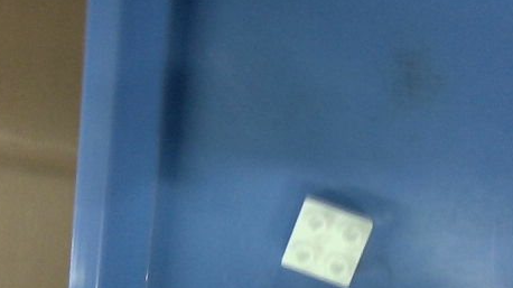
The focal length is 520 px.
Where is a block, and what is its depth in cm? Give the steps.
Location: (328, 241)
Endpoints: (293, 229), (362, 255)
Size in pixels = sqrt((362 - 293)^2 + (255 - 229)^2) = 74 px
Actual size: about 3.8 cm
Depth = focal length * actual size / size in pixels = 520 * 3.8 / 74 = 26.7 cm
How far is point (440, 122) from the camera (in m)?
0.27
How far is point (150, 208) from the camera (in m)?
0.27
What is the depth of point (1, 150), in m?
0.28
